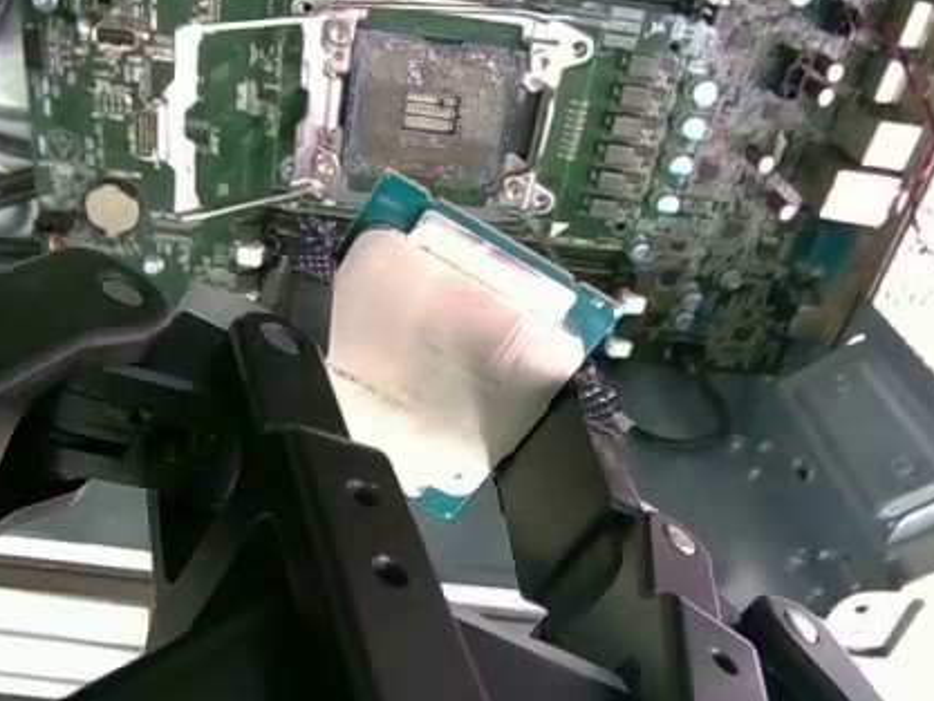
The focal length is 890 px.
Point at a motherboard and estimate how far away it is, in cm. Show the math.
Position in the image: (648, 75)
Opposite edges: (34, 125), (923, 125)
Size in pixels = 923 - 34 = 889 px
Physical size ≈ 30.5 cm
Depth = focal length · physical size / size in pixels = 890 · 30.5 / 889 = 30.5 cm
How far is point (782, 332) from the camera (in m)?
0.339
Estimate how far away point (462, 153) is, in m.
0.320
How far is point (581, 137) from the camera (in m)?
0.320
